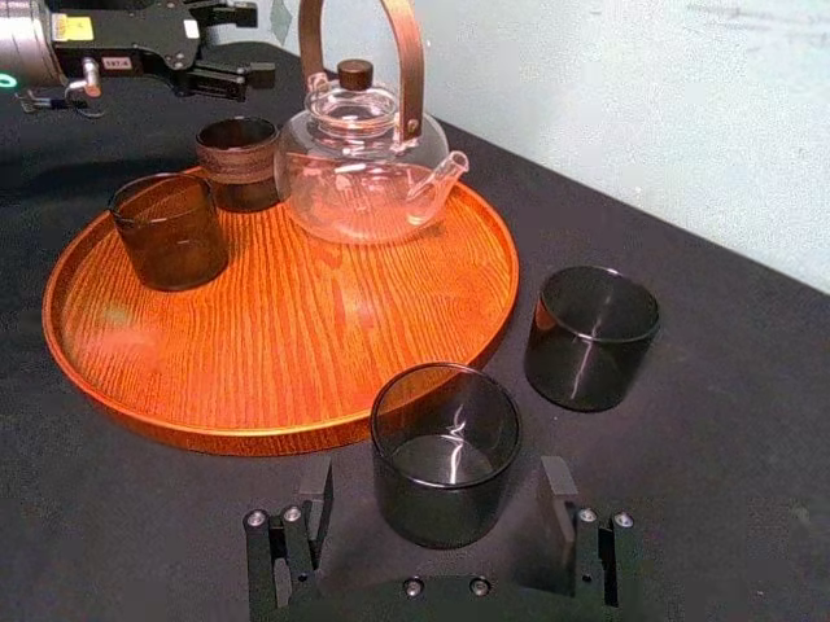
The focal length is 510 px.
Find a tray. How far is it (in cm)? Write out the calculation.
Position in the image: (266, 362)
Endpoints: (49, 345), (511, 307)
Span in pixels = sqrt((511 - 49)^2 + (345 - 307)^2) = 464 px
Actual span: about 28.8 cm
Distance = focal length * actual span / span in pixels = 510 * 28.8 / 464 = 31.7 cm
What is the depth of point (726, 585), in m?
0.227
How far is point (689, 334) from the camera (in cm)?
34.7
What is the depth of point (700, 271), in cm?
39.8
